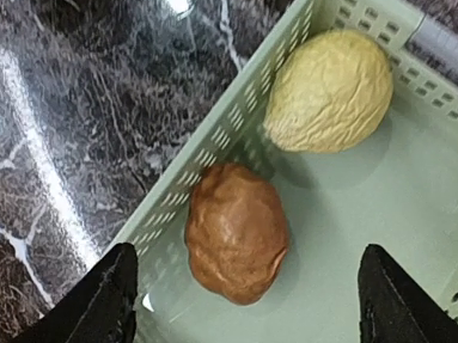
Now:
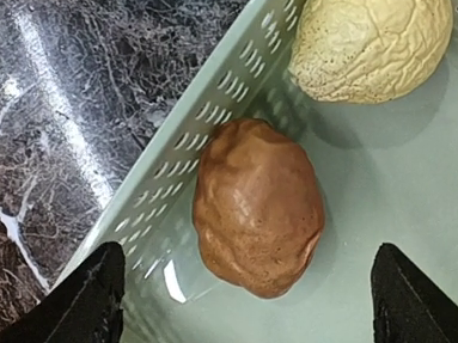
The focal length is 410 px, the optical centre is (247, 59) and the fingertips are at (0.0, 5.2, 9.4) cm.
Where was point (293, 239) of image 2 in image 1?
[265, 253]
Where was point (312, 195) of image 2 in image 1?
[279, 221]
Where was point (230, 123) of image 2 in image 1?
[215, 166]
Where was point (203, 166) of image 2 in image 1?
[195, 198]
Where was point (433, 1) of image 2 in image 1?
[375, 76]
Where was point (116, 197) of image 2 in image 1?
[133, 218]
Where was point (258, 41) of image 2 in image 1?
[241, 103]
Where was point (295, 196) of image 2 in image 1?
[267, 221]
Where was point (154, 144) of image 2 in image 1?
[165, 177]
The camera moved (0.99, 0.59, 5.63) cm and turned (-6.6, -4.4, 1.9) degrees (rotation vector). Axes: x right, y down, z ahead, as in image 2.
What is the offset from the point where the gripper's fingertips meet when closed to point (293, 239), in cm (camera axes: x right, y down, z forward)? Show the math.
Match in image 1: (265, 253)
Lens distortion: too large to triangulate
Depth: about 15.8 cm
Right of the camera: about 1.9 cm
Down from the camera: about 7.4 cm
Offset = (right, down, depth) - fingertips = (1.9, 7.4, 15.8) - (0.0, 5.2, 9.4) = (1.9, 2.2, 6.4) cm
Between the fingers? no
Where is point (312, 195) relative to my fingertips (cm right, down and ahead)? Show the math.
Match in image 1: (279, 221)
Lens distortion: too large to triangulate
Depth: about 16.9 cm
Right of the camera: about 2.8 cm
Down from the camera: about 5.9 cm
Offset = (right, down, depth) - fingertips = (2.8, 5.9, 16.9) - (0.0, 5.2, 9.4) = (2.8, 0.7, 7.5) cm
Between the fingers? no
